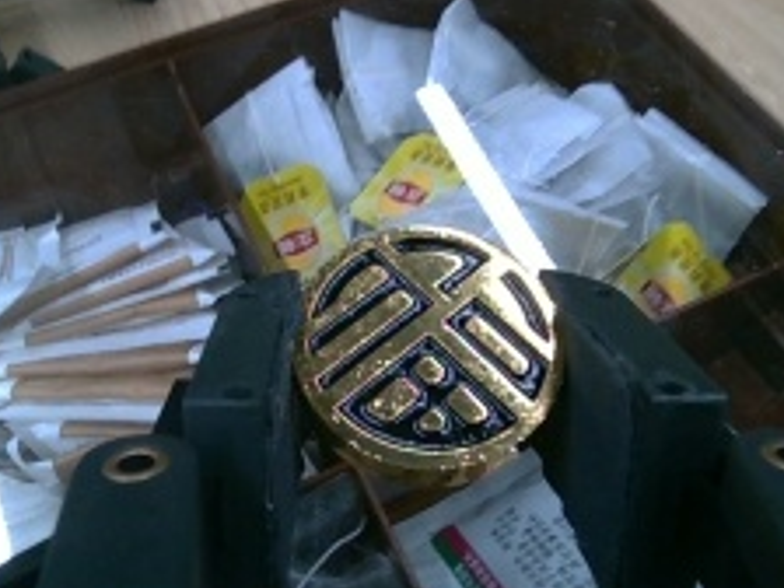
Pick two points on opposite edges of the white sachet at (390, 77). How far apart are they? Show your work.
Actual span ≈ 2.4 cm
Endpoints: (344, 77), (425, 77)
Span in pixels = 425 - 344 = 81 px
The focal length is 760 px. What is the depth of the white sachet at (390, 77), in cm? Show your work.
Depth = focal length · actual span / span in pixels = 760 · 2.4 / 81 = 22.5 cm
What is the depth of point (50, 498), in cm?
15.0
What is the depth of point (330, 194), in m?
0.205
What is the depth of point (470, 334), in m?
0.091
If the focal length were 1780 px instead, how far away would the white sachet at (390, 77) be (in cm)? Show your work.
Depth = focal length · actual span / span in pixels = 1780 · 2.4 / 81 = 52.7 cm
